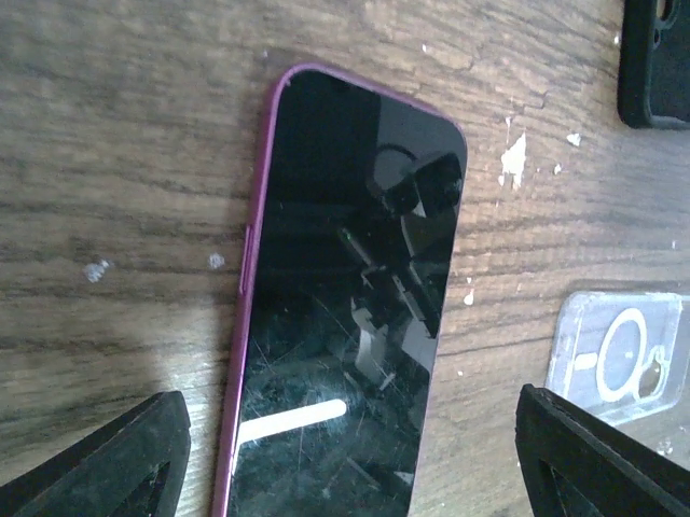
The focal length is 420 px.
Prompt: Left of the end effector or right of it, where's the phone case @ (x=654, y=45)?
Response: right

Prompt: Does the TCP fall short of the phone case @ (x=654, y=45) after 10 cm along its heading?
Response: yes

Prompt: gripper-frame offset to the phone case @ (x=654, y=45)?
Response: right 14.8 cm / up 8.2 cm / forward 15.7 cm

